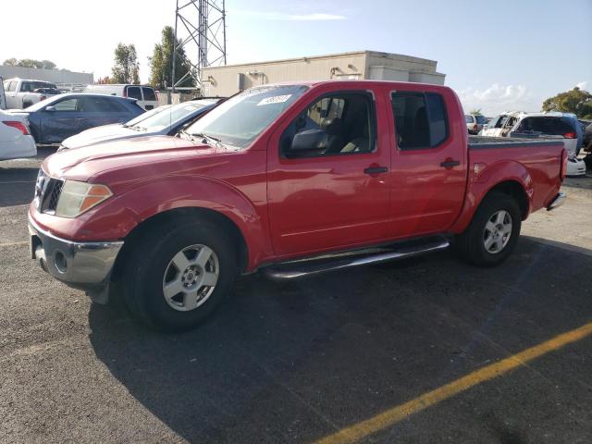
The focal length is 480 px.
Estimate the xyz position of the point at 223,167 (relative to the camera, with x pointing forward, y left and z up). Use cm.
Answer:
(348, 53, 40)

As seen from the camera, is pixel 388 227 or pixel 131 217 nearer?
pixel 131 217

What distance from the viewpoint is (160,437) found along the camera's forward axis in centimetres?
247

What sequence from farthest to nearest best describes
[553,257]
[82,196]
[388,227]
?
[553,257], [388,227], [82,196]

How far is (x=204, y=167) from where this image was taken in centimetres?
343

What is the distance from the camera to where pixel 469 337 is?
12.1 ft

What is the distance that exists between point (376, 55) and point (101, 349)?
55.2 ft

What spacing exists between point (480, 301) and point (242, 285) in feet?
7.29

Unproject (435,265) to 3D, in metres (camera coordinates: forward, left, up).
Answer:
(5.32, -1.56, -0.49)

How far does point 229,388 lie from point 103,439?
2.49 ft

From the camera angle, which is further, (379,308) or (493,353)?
(379,308)

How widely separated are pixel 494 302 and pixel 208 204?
277 centimetres

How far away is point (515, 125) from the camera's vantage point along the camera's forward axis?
14797 mm

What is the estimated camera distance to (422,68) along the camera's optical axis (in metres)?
19.6

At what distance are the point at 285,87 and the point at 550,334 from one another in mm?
3043

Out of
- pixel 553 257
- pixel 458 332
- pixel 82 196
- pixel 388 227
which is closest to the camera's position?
pixel 82 196

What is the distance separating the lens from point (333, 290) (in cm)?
449

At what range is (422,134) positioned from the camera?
4.59 m

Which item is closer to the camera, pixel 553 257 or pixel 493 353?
pixel 493 353

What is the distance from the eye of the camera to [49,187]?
11.5 ft

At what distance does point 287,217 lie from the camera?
3.80 meters

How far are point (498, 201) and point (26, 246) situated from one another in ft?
17.1

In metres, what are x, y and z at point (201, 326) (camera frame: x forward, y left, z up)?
(3.64, 0.73, -0.80)
